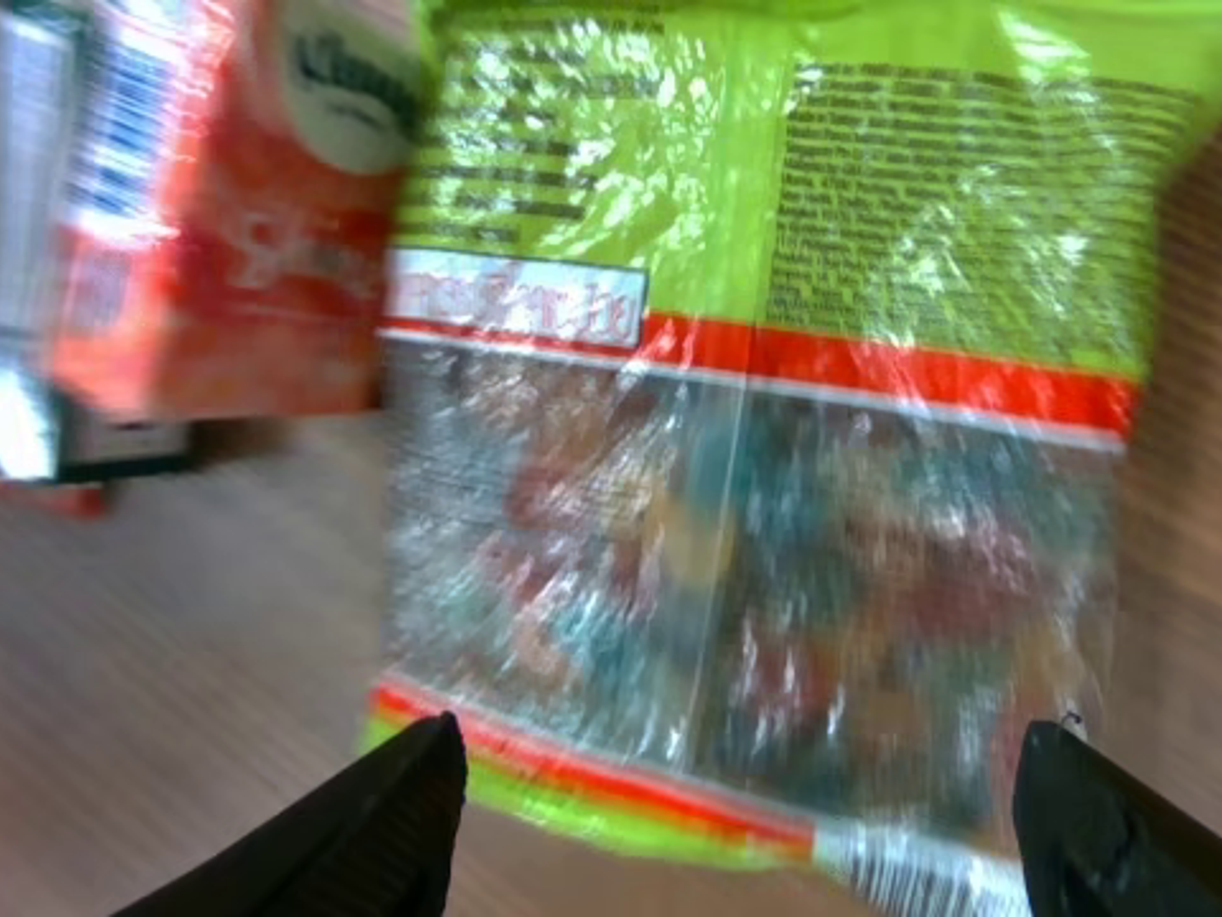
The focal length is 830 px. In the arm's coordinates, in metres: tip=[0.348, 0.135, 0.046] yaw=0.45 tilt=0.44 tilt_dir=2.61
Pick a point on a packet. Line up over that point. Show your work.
Packet: at (772, 314)
Spot straight below the gripper: (807, 646)
Offset right in the picture ≈ -0.005 m
Offset up in the picture ≈ 0.055 m
Picture right, in the arm's axes = (cos(yaw), sin(yaw)) = (cos(0.45), sin(0.45)) = (0.900, 0.435)
Picture up, in the arm's axes = (-sin(yaw), cos(yaw)) = (-0.435, 0.900)
Move = offset right · picture right + offset up · picture up = -0.005 · (0.900, 0.435) + 0.055 · (-0.435, 0.900) = (-0.028, 0.047) m
Goal = tip + move = (0.348, 0.135) + (-0.028, 0.047) = (0.320, 0.182) m
Distance to move = √((-0.028)² + 0.047²) = 0.055 m
Already lined up (within 0.02 m)? 0.055 ≥ 0.02, so no
